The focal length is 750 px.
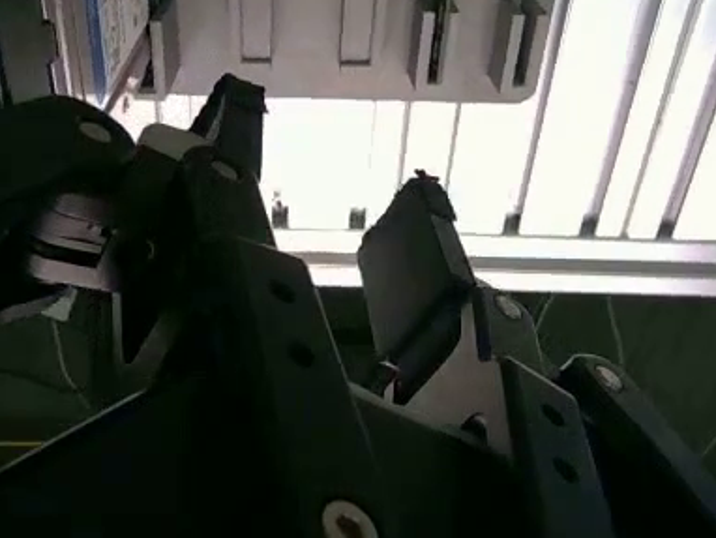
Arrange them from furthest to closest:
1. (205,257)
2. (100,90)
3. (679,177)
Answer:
(679,177)
(100,90)
(205,257)

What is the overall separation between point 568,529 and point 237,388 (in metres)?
0.036

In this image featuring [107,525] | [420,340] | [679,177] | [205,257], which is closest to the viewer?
[107,525]

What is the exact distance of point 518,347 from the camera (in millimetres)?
115

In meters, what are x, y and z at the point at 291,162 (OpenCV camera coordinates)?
(-0.033, -0.053, 0.364)

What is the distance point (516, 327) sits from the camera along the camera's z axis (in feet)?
0.397

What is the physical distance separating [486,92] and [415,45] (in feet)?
0.159

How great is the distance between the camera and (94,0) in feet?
0.646

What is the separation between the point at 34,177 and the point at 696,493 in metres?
0.093

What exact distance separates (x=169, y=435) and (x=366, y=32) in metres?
0.264

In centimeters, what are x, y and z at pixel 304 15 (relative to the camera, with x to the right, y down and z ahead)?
(-2.3, -10.8, 31.0)

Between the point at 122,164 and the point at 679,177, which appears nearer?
the point at 122,164

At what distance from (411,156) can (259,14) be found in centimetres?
10.6

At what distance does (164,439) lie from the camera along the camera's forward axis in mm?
73

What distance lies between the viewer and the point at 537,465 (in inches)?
3.39

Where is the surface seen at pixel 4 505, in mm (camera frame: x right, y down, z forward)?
(-29, 19, 60)

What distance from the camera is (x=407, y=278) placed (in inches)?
5.42

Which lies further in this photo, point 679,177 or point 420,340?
point 679,177

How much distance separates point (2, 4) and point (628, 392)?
15.1 cm

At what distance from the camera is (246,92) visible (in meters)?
0.139

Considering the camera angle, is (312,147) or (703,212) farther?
(703,212)

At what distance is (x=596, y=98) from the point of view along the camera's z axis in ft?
1.161

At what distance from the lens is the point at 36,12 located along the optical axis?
0.160m
